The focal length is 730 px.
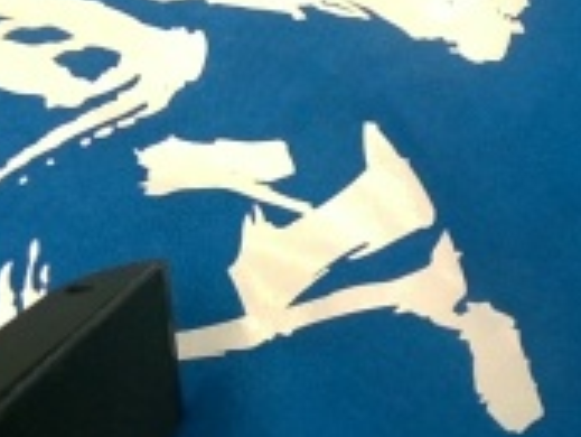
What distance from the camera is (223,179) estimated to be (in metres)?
0.107

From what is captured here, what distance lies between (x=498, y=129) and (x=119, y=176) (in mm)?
53

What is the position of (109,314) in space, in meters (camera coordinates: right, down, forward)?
(-0.017, 0.009, 0.077)

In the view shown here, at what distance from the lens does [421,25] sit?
12.3 cm

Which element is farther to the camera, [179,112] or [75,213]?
[179,112]

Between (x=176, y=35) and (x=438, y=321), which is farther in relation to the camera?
(x=176, y=35)

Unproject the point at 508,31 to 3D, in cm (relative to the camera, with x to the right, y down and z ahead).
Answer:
(3.3, -2.8, 10.7)

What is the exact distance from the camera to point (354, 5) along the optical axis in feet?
0.419

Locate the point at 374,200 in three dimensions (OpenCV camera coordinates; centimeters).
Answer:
(1.1, -0.2, 9.4)

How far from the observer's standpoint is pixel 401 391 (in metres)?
0.082

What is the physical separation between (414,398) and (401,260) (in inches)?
0.68

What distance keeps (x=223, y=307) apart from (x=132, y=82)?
52 millimetres

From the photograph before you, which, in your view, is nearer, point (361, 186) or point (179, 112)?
point (361, 186)

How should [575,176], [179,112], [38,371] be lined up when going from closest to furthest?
[38,371]
[575,176]
[179,112]

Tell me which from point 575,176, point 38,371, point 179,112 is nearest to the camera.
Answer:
point 38,371

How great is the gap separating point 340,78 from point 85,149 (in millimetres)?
41

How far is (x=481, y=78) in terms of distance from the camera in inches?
3.89

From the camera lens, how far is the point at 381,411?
8.1cm

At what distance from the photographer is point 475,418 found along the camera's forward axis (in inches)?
3.11

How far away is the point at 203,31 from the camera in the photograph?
0.131 meters

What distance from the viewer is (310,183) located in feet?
0.318

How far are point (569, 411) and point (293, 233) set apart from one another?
0.040 metres
